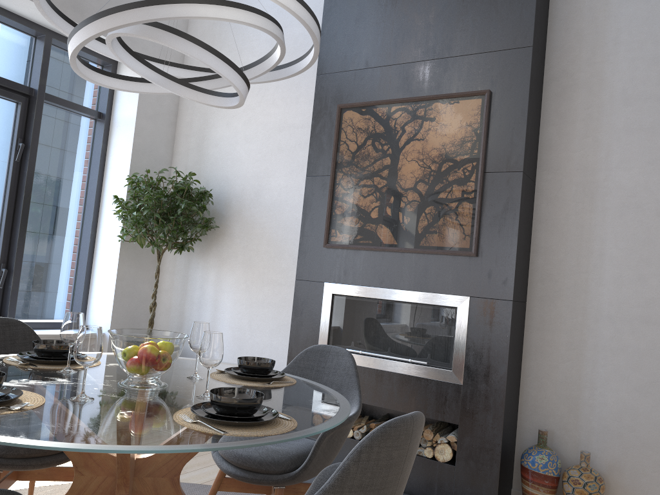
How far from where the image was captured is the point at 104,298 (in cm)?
487

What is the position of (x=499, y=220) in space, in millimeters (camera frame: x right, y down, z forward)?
(975, -154, 3283)

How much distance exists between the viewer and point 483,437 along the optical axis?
3203mm

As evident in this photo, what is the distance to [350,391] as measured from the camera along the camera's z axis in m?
2.63

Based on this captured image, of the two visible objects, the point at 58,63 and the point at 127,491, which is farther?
the point at 58,63

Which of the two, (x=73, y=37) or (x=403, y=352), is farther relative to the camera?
(x=403, y=352)

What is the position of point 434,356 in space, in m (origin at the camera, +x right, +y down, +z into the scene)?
(0.62, 0.65, 3.41)

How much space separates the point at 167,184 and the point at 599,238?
10.7 feet

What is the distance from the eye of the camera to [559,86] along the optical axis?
11.5 feet

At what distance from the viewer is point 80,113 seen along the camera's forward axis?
4.93 metres

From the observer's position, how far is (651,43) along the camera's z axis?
10.7ft

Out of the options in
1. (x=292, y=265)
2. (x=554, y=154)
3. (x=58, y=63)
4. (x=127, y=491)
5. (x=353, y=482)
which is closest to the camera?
(x=353, y=482)

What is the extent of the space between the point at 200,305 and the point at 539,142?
298 centimetres

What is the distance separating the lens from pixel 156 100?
5.09 metres

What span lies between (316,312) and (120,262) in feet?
6.47

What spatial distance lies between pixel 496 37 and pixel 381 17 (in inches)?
32.8

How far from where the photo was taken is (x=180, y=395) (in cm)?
192

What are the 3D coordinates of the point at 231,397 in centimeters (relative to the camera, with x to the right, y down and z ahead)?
(-30, 46, 175)

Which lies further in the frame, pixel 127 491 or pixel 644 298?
pixel 644 298

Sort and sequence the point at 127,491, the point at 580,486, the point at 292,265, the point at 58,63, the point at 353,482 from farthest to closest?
the point at 58,63, the point at 292,265, the point at 580,486, the point at 127,491, the point at 353,482

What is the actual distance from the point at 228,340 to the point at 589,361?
8.91ft

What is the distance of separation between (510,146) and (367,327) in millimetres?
1409

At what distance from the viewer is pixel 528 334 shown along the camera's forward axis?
11.3 feet
